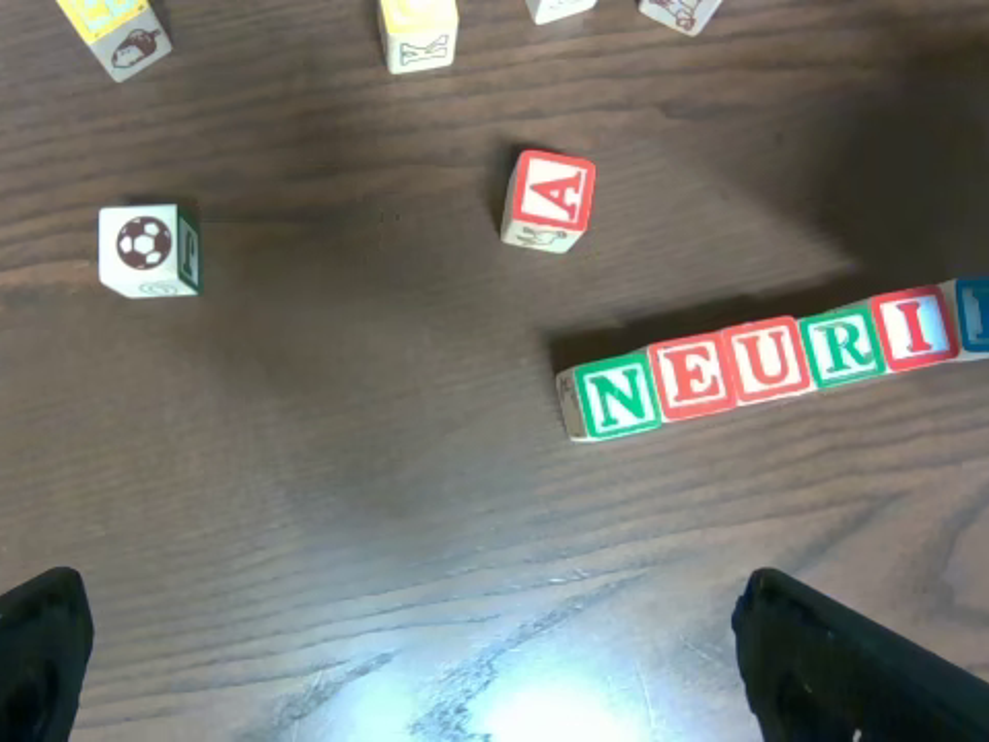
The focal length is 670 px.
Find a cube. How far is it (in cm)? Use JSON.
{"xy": [427, 54], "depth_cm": 28.4}
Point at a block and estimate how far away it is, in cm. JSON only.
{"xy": [147, 235], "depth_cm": 25.4}
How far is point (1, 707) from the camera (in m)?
0.08
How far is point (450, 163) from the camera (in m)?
0.29
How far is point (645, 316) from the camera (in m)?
0.29
